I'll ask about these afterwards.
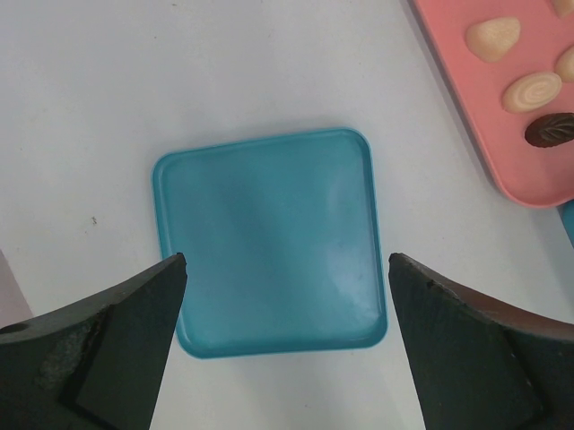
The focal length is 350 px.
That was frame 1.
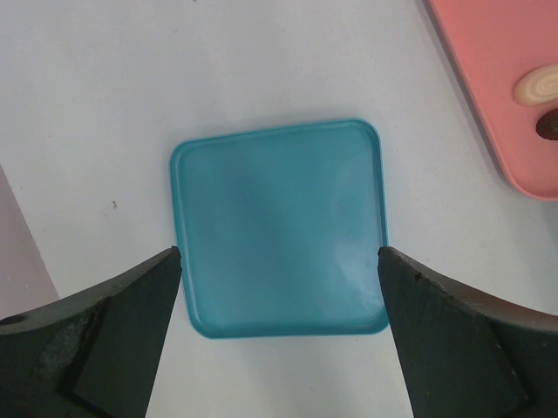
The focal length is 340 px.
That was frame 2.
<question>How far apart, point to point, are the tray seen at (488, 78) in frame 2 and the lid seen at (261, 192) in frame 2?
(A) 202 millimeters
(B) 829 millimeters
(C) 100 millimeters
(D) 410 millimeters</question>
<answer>A</answer>
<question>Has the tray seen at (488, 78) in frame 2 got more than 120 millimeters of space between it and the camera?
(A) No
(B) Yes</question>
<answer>B</answer>
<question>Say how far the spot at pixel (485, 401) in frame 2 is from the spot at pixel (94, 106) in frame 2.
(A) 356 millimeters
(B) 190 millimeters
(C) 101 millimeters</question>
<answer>A</answer>
